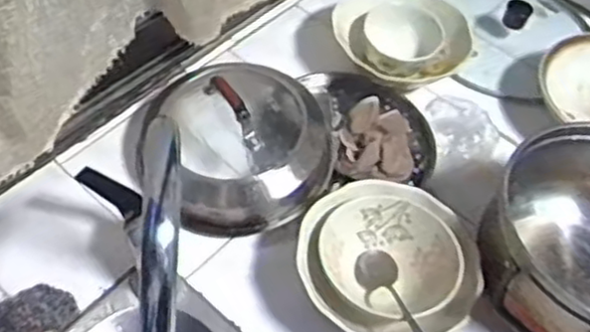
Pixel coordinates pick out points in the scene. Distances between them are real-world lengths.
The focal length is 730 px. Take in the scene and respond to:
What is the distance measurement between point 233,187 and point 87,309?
0.692 feet

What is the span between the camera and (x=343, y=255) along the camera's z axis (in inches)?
31.84

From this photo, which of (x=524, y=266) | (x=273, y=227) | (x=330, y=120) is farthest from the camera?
(x=330, y=120)

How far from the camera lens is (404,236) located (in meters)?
0.82

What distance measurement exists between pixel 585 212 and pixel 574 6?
394mm

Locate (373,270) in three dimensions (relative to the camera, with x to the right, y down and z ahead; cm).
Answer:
(8.4, 11.2, 80.5)

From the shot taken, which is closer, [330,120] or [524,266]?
[524,266]

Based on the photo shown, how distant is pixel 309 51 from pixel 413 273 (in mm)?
372

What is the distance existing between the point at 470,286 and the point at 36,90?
0.49 meters

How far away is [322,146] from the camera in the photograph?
2.949 feet

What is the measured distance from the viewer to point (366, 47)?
3.215 feet

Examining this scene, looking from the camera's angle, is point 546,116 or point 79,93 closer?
point 79,93

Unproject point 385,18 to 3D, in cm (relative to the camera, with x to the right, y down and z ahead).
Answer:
(12.7, -21.0, 103.3)

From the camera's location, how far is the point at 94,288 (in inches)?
31.12

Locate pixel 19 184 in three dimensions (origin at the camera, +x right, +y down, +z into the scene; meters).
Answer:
(-0.328, 0.022, 0.846)

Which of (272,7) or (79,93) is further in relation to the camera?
(272,7)

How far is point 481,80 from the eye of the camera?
103.9 cm

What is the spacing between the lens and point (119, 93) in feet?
3.01

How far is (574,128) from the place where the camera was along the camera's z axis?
0.84 meters

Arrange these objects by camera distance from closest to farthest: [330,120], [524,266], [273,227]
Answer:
1. [524,266]
2. [273,227]
3. [330,120]

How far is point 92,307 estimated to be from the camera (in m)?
0.76

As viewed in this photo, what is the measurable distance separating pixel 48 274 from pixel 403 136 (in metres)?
0.47

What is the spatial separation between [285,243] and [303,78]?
23.4 centimetres
